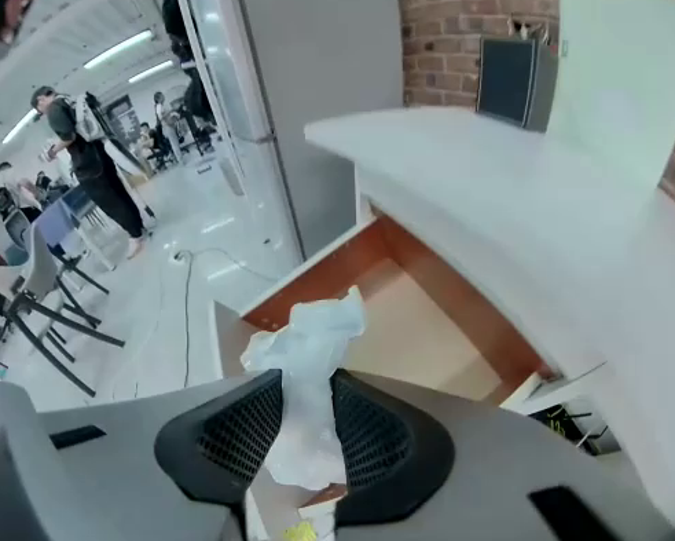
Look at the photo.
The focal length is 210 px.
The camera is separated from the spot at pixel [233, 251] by 1.33 m.
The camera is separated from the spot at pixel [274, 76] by 0.37 m.
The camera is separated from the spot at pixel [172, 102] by 1.54 m.
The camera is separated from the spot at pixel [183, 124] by 1.80 m.
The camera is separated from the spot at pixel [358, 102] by 0.53 m.
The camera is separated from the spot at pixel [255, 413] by 0.08 m.
